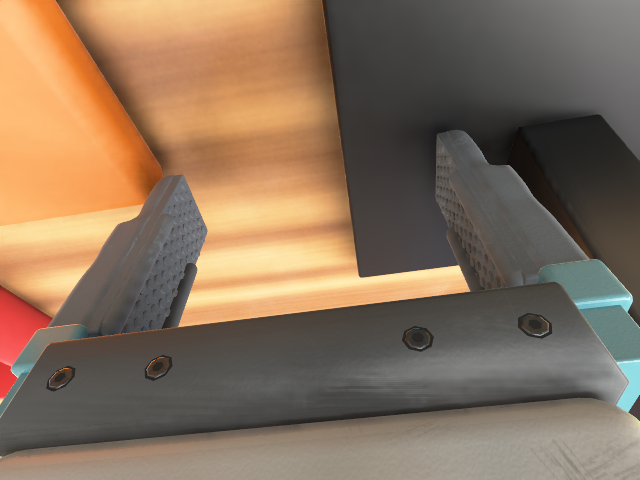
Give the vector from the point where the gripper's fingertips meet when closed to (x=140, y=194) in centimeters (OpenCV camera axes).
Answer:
(-6.7, 0.4, -0.1)

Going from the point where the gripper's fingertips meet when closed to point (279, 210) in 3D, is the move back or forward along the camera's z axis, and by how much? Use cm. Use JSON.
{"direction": "forward", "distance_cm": 4.3}

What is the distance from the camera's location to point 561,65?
125 mm

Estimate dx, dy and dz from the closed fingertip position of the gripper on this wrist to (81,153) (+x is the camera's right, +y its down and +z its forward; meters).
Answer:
(-0.079, -0.008, -0.019)

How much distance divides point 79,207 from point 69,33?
2.60 inches

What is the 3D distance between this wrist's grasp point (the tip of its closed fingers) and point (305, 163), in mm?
23

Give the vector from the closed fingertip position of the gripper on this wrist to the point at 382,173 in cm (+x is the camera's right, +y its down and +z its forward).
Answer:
(2.8, -0.6, 0.6)

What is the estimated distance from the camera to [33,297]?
0.807ft

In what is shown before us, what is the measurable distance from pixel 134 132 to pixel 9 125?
0.120ft

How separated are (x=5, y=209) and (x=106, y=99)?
0.068 meters

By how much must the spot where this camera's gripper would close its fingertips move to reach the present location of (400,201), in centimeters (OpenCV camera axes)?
(3.9, 0.4, 2.0)

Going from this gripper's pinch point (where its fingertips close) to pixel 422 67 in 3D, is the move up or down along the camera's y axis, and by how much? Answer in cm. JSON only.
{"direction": "up", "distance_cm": 3.4}

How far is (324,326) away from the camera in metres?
0.066

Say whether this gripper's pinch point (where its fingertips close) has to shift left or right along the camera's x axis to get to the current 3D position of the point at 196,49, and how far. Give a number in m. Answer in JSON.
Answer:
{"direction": "left", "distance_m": 0.038}

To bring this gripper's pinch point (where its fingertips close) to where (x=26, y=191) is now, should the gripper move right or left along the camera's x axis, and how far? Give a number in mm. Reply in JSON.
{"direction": "left", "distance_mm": 108}

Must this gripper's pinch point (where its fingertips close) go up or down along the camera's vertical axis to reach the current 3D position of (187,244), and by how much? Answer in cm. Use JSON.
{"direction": "down", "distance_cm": 2.3}

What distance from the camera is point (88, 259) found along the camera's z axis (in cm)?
21.8

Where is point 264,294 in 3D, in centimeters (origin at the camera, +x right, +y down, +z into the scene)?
(-3.7, 3.7, 26.0)

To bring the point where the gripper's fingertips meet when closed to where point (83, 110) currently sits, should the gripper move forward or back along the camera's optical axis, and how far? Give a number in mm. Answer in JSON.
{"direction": "back", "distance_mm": 30}

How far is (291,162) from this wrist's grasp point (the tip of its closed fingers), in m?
0.024
